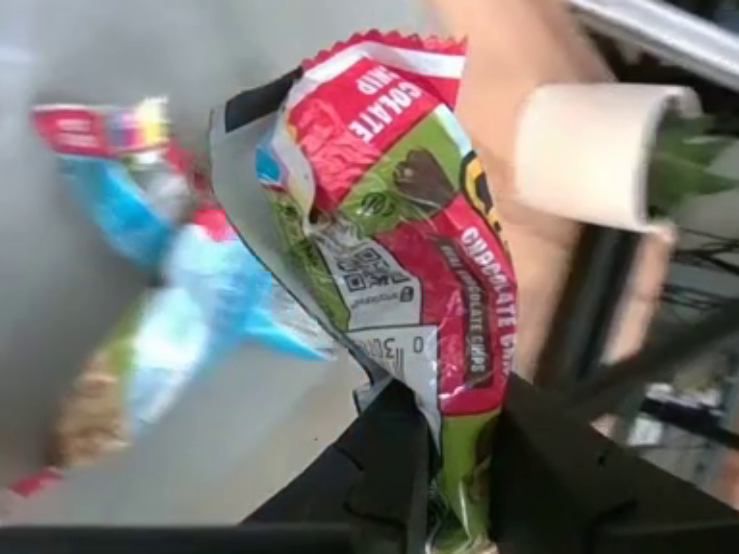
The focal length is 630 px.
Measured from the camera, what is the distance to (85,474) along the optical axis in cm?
20.2

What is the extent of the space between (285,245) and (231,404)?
0.158 meters

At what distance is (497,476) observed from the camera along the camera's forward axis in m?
0.089

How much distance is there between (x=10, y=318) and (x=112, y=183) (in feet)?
0.166

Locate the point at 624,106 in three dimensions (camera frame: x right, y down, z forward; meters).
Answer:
(0.124, -0.083, 0.298)

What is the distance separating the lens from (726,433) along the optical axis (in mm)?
1149

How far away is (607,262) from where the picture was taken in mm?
420

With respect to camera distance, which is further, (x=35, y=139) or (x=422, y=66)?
(x=35, y=139)

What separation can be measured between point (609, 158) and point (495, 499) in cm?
24.7

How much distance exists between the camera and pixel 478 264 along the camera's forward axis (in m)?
0.083

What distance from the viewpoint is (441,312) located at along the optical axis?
85 mm

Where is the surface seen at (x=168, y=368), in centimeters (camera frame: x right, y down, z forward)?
(-5.6, 2.6, 17.8)

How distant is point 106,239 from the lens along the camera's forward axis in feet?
0.633

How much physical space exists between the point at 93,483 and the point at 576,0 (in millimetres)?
331

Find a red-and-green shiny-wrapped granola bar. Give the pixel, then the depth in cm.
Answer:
[408, 237], 8.4 cm

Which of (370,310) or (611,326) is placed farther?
(611,326)

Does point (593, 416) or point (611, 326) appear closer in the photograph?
point (593, 416)

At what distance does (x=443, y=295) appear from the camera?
0.085 meters
